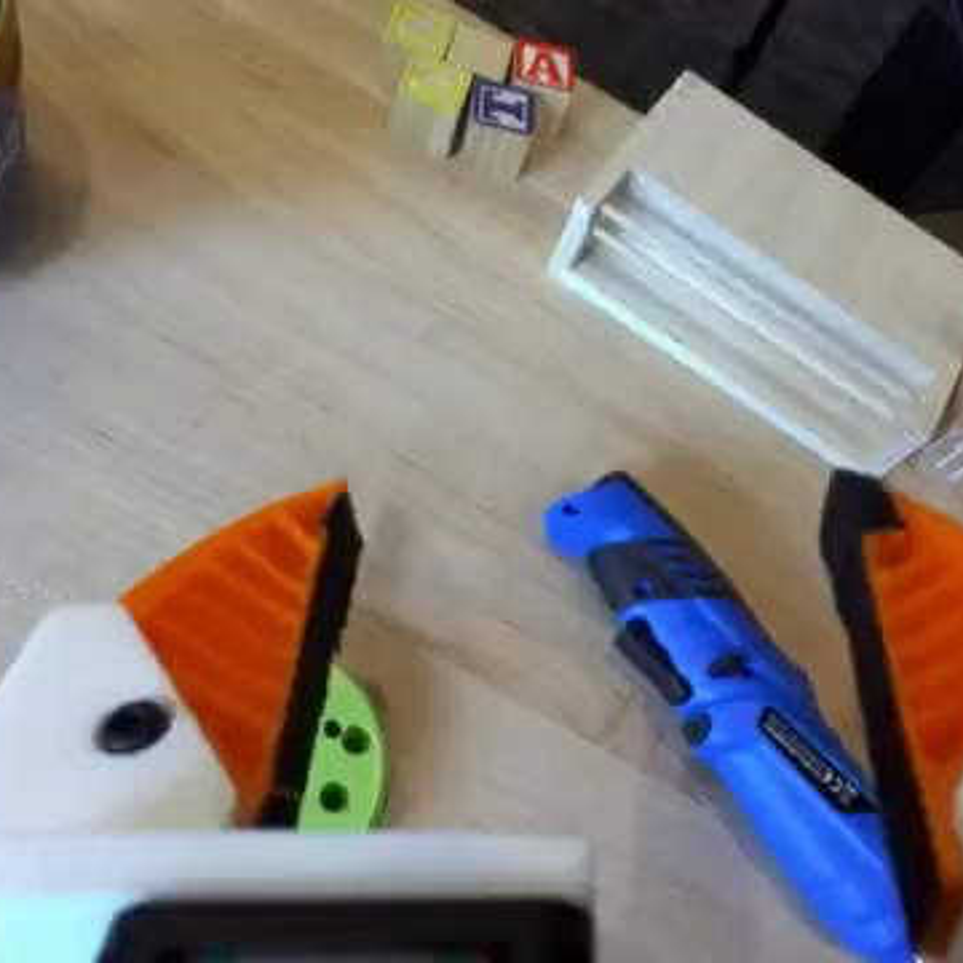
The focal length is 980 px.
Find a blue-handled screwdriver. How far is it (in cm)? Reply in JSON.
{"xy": [736, 699], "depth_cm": 34.1}
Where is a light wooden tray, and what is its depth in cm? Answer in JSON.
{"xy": [763, 282], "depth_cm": 44.5}
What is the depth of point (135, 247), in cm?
41.2
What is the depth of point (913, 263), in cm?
46.7
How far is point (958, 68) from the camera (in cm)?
131.0
